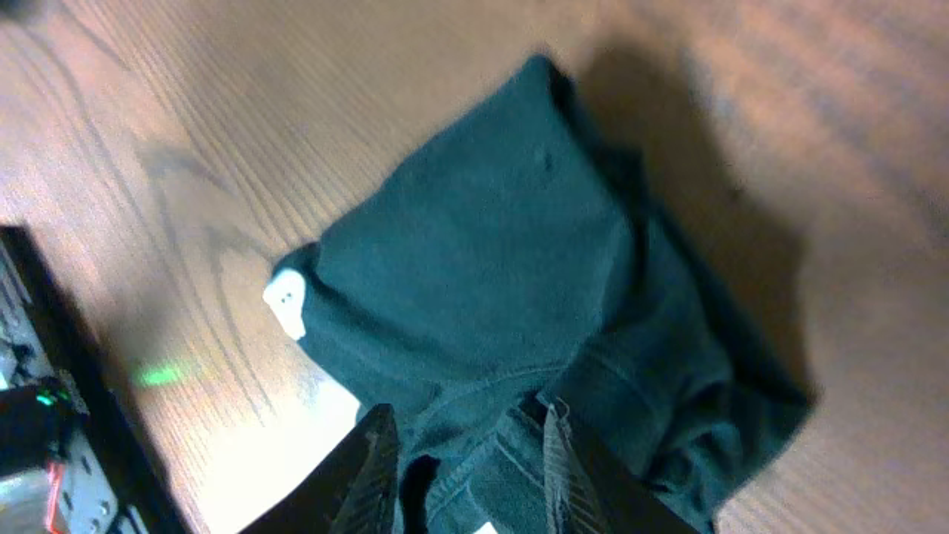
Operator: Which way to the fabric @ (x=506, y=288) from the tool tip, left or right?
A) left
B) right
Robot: B
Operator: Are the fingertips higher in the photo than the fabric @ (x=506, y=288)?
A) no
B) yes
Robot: A
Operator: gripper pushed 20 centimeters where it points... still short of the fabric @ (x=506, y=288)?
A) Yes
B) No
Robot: B
